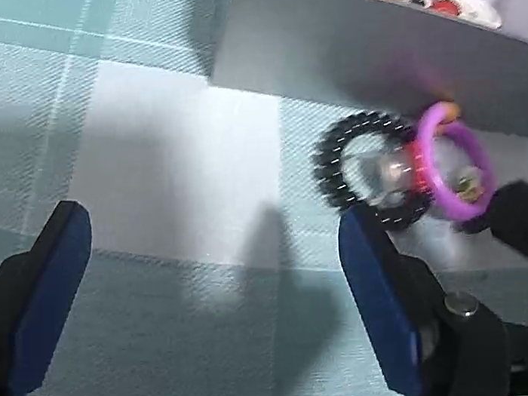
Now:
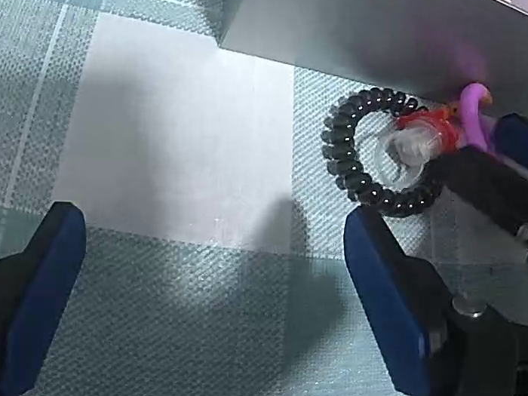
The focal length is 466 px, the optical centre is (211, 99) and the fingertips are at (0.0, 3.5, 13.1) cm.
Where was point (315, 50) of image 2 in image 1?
[299, 82]
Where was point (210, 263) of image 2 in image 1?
[205, 278]
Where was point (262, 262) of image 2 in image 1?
[253, 277]
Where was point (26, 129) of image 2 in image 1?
[38, 166]
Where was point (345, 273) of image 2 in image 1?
[335, 284]
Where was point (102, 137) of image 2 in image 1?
[105, 170]
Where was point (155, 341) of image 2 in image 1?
[156, 349]
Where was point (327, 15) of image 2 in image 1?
[305, 50]
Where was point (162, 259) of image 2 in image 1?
[161, 275]
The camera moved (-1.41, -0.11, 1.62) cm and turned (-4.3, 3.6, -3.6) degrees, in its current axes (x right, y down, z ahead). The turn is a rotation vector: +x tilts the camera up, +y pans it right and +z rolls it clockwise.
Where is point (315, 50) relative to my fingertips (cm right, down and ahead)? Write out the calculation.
Same point in image 1: (299, 82)
Lens distortion: small
Corrected for the turn = (299, 82) rotated by (4.3, -3.6, 3.6) degrees = (271, 52)
Disparity in x = 271 - 315 = -44 px
Pixels from centre = 271 - 211 = 60 px
Depth = (focal length × move right - pixels from centre × move ahead) / disparity = (466 × (-1.41) - 60 × 1.62) / (-44) = (-657.06 - 97.2) / (-44) = -754.26 / (-44) = 17.1 cm
Right of the camera = (x - centre x) × depth / focal length = (315 - 211) × 17.1 / 466 = 3.8 cm
Down from the camera = (y - centre y) × depth / focal length = (50 - 99) × 17.1 / 466 = -1.8 cm
From the fingertips = (right, down, depth) - fingertips = (3.8, -1.8, 17.1) - (0.0, 3.5, 13.1) = (3.8, -5.3, 4.0) cm
Would closing now pinch that exact spot? no
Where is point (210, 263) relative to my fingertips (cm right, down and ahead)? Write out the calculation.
Same point in image 1: (205, 278)
Lens distortion: small
Corrected for the turn = (205, 278) rotated by (4.3, -3.6, 3.6) degrees = (166, 238)
Disparity in x = 166 - 210 = -44 px
Pixels from centre = 166 - 211 = -45 px
Depth = (focal length × move right - pixels from centre × move ahead) / disparity = (466 × (-1.41) - (-45) × 1.62) / (-44) = (-657.06 - (-72.9)) / (-44) = -584.16 / (-44) = 13.3 cm
Right of the camera ≈ 0.0 cm
Down from the camera ≈ 4.9 cm
From the fingertips = (right, down, depth) - fingertips = (0.0, 4.9, 13.3) - (0.0, 3.5, 13.1) = (0.0, 1.4, 0.2) cm
Would closing now pinch that exact spot? maybe
